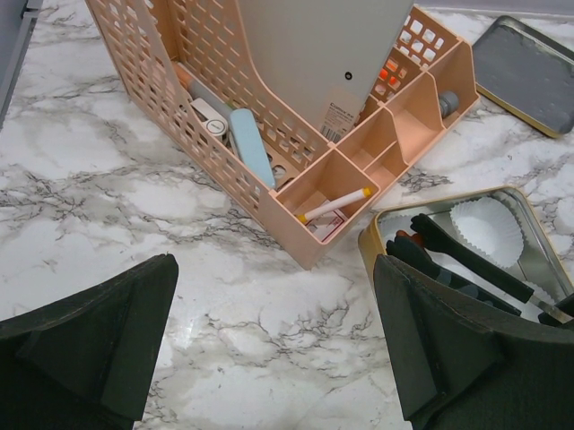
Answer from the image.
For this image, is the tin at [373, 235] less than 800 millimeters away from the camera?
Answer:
yes
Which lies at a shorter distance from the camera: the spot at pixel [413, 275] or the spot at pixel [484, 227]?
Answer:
spot at pixel [413, 275]
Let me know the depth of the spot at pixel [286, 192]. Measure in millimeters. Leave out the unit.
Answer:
331
